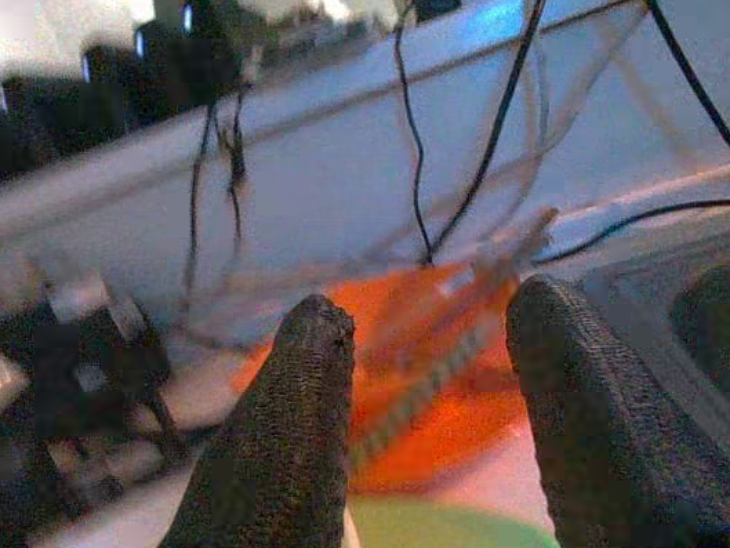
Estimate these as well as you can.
From this vantage point, how far off is the point at <692, 191>? Tell me briefly.
About 46.2cm.
Is the point at <279, 487> further back in the scene than the point at <193, 276>? (yes/no)
No.
Judging by depth only, is the point at <17, 487> nearer to the viewer than the point at <472, 344>? (yes/no)
No.
